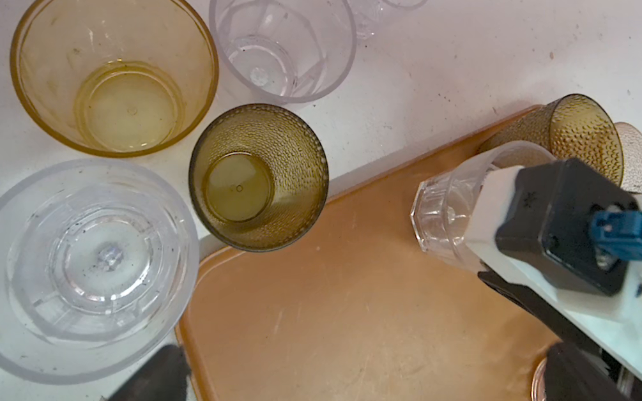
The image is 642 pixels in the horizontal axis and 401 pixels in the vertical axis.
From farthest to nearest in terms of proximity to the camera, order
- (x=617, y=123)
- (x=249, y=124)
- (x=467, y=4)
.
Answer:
(x=467, y=4)
(x=617, y=123)
(x=249, y=124)

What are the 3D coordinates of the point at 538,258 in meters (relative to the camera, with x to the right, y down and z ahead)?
(0.068, 0.016, 0.131)

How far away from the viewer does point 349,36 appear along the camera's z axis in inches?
9.67

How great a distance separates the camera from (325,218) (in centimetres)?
32.1

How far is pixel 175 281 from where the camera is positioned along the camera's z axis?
22.7cm

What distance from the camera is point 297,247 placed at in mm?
312

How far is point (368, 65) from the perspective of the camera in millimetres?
345

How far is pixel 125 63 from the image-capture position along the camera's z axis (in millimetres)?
274

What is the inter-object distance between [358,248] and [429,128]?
117 mm

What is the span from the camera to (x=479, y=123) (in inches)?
14.99

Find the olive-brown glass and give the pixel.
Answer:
(257, 177)

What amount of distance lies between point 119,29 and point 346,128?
0.547 ft

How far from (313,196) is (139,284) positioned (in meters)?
0.117

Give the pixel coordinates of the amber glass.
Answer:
[115, 64]

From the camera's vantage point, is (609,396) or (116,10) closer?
(609,396)

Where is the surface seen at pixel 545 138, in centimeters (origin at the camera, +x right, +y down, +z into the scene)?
(15.6, -4.0, 28.0)

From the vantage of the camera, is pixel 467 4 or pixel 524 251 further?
pixel 467 4

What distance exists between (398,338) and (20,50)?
0.925 ft

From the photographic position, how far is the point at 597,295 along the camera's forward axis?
133 mm
